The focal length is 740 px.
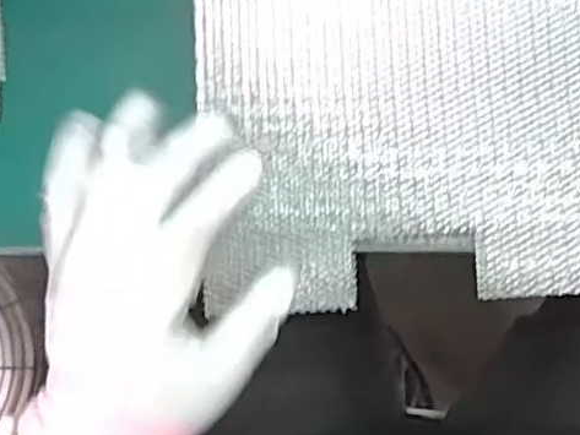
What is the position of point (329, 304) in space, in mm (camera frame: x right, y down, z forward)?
(25, 52, 445)

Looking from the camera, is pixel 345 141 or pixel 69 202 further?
pixel 345 141

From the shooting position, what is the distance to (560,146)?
1.461 ft

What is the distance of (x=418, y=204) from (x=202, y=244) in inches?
6.90

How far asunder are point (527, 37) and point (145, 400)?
311mm

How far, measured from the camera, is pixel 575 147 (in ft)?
1.453

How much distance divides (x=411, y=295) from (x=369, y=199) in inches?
28.21

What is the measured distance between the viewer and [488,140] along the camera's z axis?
1.477 ft

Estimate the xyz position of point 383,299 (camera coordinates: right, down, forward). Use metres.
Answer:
(0.146, 0.127, 1.143)

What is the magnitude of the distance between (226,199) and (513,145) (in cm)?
21.1

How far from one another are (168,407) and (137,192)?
91mm

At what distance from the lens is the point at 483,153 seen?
44.9cm

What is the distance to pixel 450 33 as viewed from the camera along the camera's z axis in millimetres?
462

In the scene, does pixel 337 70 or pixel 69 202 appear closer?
pixel 69 202

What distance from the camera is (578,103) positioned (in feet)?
1.462

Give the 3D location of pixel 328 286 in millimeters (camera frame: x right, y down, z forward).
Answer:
(24, 41, 446)

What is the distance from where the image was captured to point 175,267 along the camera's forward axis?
12.38 inches

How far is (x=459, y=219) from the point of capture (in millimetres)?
445

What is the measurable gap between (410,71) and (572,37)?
10.6cm

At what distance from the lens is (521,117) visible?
450 millimetres
